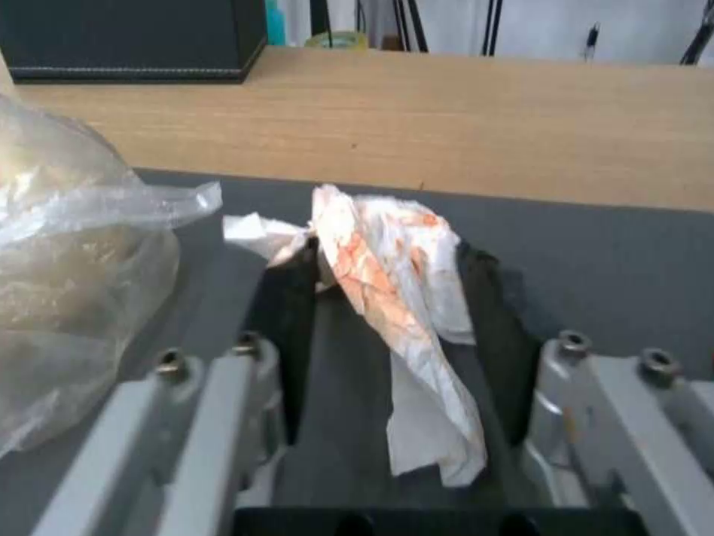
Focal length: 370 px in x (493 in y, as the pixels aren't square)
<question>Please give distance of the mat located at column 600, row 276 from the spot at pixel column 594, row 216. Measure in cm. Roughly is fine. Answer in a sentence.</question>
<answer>The real-world distance between the mat located at column 600, row 276 and the spot at pixel column 594, row 216 is approximately 4 centimetres.</answer>
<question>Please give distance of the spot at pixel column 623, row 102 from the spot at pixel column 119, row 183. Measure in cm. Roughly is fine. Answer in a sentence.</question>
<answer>The real-world distance between the spot at pixel column 623, row 102 and the spot at pixel column 119, row 183 is approximately 37 centimetres.</answer>
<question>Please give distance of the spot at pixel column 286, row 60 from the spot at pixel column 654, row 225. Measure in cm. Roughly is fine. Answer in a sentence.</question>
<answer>The real-world distance between the spot at pixel column 286, row 60 and the spot at pixel column 654, row 225 is approximately 33 centimetres.</answer>
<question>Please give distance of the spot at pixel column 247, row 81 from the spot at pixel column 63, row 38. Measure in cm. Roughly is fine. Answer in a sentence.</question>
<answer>The real-world distance between the spot at pixel column 247, row 81 and the spot at pixel column 63, row 38 is approximately 15 centimetres.</answer>
